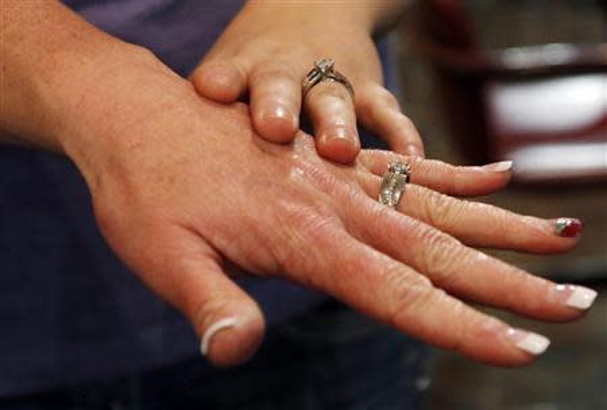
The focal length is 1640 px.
**Question:** Find the distance between the silver ring @ (324,74) and the camera.
**Answer:** 0.685 m

